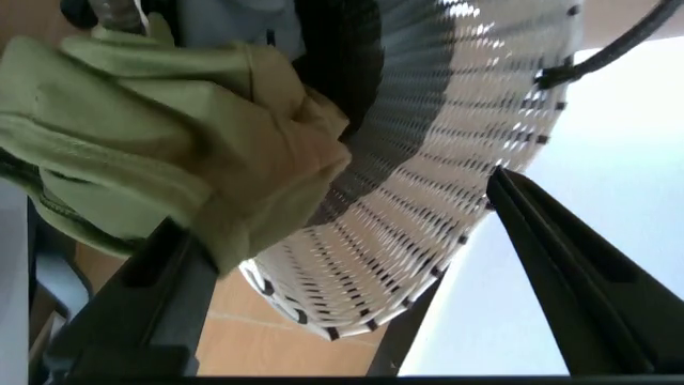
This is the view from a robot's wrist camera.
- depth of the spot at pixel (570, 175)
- 0.649 m
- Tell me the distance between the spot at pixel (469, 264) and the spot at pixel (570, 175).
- 0.264 m
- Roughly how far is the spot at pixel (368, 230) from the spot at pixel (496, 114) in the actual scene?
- 0.176 m
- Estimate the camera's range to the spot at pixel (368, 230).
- 0.383 m
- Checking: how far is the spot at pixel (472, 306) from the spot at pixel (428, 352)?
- 0.158 m
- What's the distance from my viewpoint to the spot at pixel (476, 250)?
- 0.752 m
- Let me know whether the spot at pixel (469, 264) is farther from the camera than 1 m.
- no
